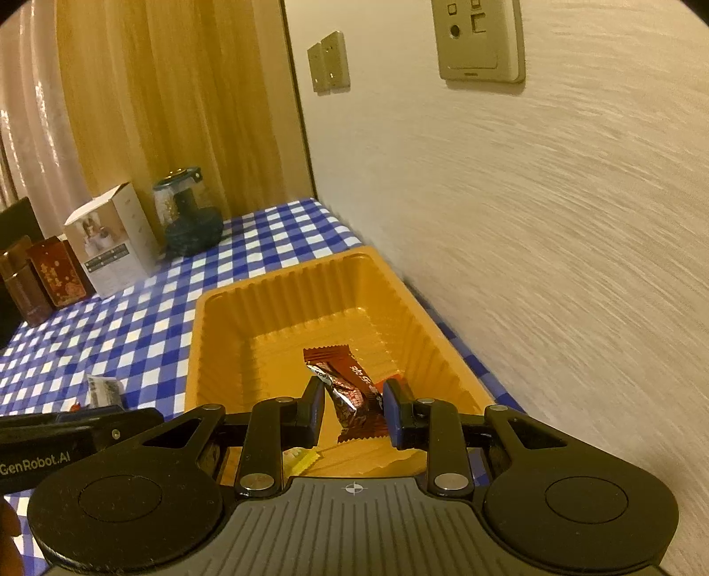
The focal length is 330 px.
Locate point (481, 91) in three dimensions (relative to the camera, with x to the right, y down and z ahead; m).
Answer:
(0.091, -0.151, 0.185)

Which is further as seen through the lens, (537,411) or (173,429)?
(537,411)

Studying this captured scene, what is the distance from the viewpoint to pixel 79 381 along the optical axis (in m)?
0.368

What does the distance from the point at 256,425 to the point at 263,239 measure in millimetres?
580

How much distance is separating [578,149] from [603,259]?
0.208 feet

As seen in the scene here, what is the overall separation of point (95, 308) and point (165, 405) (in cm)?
39.4

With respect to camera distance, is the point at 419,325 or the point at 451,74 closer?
the point at 451,74

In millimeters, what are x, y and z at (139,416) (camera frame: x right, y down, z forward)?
(-119, 62, 151)

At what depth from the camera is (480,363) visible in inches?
12.24

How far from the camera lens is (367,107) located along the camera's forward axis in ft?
1.171

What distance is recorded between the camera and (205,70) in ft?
1.675

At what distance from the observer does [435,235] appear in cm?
32.3

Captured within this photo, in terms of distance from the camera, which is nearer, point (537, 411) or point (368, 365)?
point (537, 411)

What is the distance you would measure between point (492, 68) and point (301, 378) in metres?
0.318

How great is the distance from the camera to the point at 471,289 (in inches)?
11.56

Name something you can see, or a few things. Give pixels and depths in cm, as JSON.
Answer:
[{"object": "brown wrapper", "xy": [350, 389], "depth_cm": 13.6}]

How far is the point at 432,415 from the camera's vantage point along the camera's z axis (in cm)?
8.6

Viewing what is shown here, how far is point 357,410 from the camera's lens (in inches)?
5.15
